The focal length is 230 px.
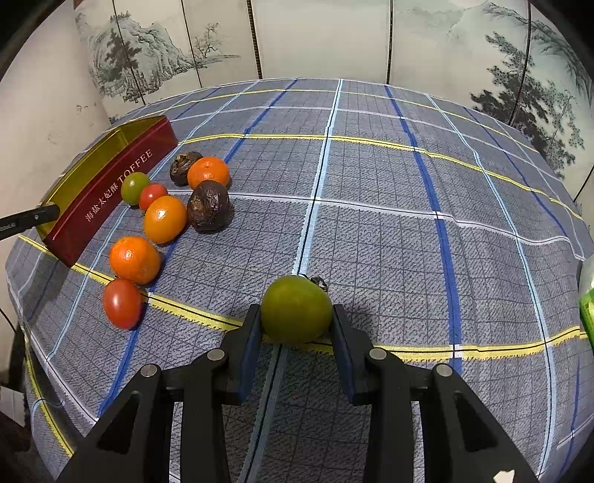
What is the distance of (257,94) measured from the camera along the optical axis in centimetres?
37.4

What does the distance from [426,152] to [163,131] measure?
33.7 cm

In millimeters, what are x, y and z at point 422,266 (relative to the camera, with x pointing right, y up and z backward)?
(87, -9, -139)

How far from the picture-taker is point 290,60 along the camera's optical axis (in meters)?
0.630

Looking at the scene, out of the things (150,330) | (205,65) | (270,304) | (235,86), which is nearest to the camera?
(270,304)

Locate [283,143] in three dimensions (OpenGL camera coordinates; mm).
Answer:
(-13, 124, -238)

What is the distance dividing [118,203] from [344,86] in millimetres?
458

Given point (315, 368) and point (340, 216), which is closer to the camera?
point (315, 368)

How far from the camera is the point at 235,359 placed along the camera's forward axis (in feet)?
0.244

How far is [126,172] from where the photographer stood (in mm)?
210

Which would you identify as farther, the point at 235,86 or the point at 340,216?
the point at 235,86

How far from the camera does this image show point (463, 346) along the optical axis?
103mm

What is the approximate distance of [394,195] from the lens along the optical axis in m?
0.179

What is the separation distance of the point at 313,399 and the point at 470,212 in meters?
0.200

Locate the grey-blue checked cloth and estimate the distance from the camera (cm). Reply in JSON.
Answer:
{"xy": [371, 230], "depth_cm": 15.7}

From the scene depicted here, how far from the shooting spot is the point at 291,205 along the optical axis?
178mm

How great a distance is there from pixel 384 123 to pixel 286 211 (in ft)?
0.707

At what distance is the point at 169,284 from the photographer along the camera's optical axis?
14.5 centimetres
